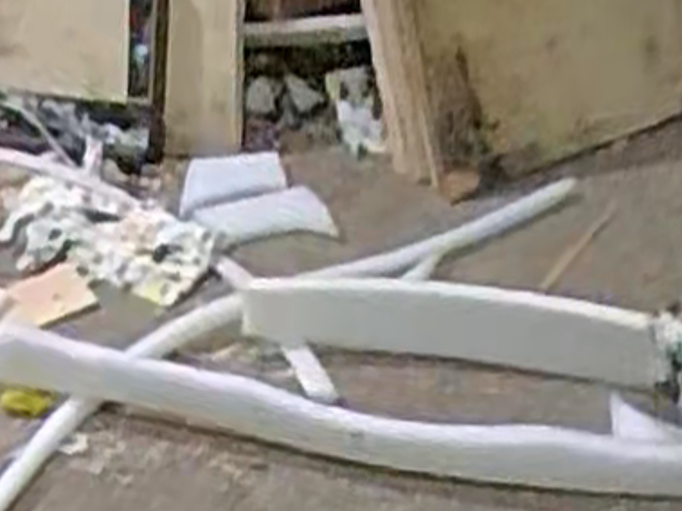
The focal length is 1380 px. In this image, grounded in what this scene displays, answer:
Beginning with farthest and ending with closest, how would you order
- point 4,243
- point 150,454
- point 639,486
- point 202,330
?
1. point 4,243
2. point 202,330
3. point 150,454
4. point 639,486

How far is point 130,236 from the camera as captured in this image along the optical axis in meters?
0.925

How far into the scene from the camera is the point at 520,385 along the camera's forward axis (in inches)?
30.33

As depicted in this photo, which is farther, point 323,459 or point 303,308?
point 303,308

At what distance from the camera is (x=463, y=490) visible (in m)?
0.681

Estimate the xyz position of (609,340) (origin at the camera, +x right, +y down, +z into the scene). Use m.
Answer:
(0.141, 0.045, 0.729)

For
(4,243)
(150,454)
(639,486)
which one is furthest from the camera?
(4,243)

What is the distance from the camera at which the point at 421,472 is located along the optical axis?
68.7cm

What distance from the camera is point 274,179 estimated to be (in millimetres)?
982

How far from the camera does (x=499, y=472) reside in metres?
0.676

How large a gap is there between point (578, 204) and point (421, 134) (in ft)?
0.385

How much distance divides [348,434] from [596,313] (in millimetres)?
146

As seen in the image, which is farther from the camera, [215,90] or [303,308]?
[215,90]

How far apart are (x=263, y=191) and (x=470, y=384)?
0.274m

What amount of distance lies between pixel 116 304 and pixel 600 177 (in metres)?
0.354

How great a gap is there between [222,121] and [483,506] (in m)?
0.462

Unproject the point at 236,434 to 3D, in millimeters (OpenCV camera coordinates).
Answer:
(-55, 95, 727)

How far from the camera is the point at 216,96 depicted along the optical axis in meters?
1.021

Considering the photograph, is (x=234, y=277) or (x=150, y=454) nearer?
(x=150, y=454)

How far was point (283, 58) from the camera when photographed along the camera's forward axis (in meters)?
1.082

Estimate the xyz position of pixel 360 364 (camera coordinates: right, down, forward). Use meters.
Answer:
(0.011, 0.064, 0.805)

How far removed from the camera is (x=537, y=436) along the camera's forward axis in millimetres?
667

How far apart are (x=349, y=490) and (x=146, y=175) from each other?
397 millimetres
